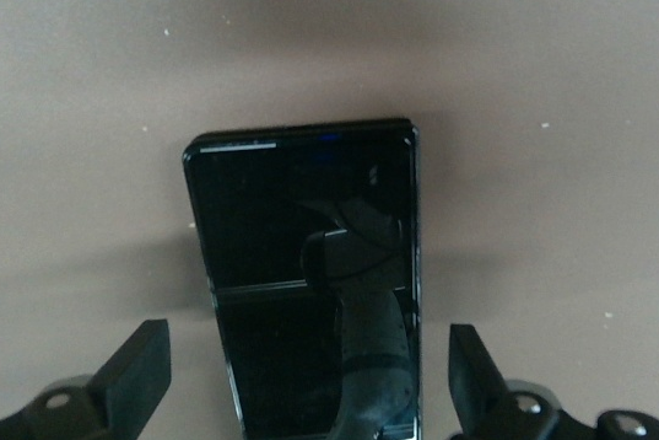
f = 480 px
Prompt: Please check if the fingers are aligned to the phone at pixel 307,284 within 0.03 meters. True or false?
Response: True

